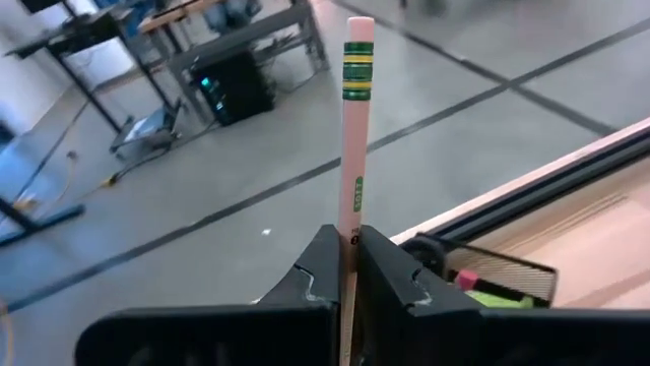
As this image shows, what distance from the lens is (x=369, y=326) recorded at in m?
0.085

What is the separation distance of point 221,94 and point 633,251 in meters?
2.732

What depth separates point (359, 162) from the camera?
0.093 m

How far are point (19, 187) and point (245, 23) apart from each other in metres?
2.448

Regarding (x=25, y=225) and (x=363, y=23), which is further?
(x=25, y=225)

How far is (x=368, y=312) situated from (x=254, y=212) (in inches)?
71.84

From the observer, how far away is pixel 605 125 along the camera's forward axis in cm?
157.3

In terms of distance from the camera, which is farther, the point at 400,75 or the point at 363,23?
the point at 400,75

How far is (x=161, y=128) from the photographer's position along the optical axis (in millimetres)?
2734

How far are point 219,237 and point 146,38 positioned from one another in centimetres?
183.4

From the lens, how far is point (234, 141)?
100.37 inches

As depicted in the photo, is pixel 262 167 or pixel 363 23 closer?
pixel 363 23

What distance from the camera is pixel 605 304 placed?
252 mm

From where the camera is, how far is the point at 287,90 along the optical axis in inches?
116.16

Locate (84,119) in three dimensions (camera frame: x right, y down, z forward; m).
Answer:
(-2.843, -0.777, 3.816)

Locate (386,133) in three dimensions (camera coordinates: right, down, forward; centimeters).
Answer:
(36.9, -32.4, 205.4)

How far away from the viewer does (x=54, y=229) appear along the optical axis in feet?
7.703
